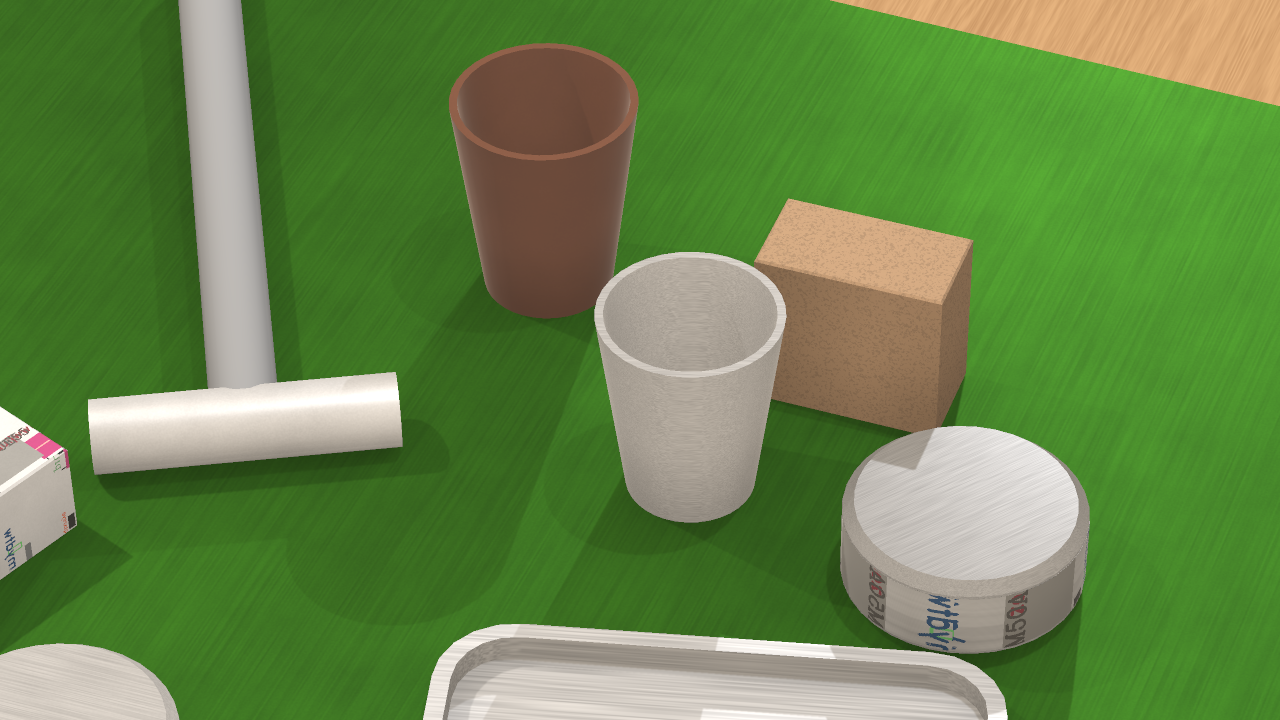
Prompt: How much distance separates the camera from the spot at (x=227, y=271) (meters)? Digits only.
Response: 1.58

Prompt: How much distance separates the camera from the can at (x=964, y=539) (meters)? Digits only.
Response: 1.46

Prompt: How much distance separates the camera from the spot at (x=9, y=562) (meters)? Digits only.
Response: 1.49

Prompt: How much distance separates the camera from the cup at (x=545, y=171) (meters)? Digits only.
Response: 1.54

